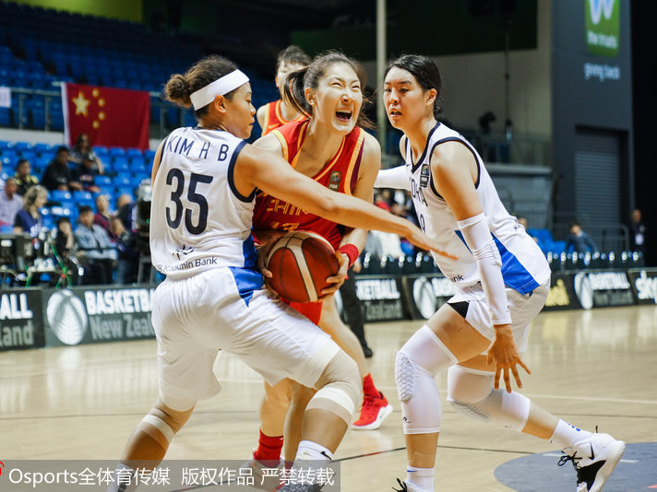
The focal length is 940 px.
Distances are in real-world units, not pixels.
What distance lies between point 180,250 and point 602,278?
1513cm

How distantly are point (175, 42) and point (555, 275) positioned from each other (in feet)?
40.3

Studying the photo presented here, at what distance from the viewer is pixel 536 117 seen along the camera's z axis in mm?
24666

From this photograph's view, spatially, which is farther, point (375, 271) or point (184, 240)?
point (375, 271)

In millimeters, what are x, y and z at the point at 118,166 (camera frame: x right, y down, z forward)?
(-3549, -1350, 15937)

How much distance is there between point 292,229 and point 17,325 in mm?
7308

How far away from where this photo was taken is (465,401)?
160 inches

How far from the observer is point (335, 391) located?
326cm

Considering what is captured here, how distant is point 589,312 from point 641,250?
29.1ft

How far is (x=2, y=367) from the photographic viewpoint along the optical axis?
9.02m

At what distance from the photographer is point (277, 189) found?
3.27 metres

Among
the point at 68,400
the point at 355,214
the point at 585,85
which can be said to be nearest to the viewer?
the point at 355,214

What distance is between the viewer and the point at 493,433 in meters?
5.53

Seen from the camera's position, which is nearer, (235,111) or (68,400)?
(235,111)

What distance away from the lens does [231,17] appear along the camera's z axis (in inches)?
1148

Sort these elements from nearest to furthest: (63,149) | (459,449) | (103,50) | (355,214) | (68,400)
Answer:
(355,214) → (459,449) → (68,400) → (63,149) → (103,50)

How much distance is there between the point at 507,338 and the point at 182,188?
1.38 meters

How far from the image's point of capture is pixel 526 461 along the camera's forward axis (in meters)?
4.75

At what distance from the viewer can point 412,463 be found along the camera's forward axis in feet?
12.5

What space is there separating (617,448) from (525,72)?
21.9 metres

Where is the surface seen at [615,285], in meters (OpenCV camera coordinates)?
(5.44, 0.74, 17.71)

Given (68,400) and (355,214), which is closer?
(355,214)

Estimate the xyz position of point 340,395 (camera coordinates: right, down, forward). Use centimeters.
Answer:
(4, 52, 326)
